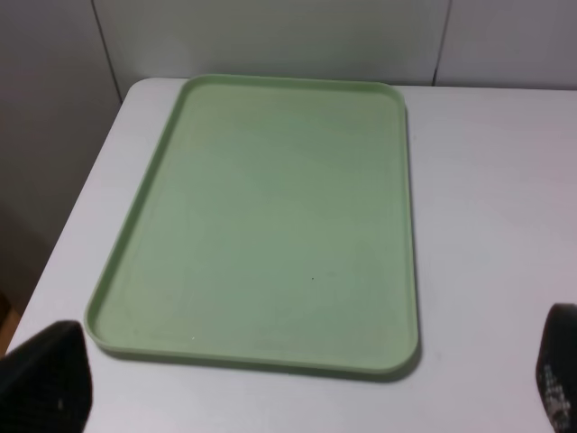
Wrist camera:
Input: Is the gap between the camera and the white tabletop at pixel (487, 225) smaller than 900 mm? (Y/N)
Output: Y.
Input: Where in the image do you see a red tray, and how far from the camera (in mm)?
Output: I don't see any red tray in this image.
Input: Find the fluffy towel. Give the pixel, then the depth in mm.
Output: I can't spot any fluffy towel.
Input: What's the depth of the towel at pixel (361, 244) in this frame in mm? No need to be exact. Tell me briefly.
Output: I can't tell, because I don't see any towel.
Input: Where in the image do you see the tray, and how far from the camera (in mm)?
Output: (270, 225), 523 mm
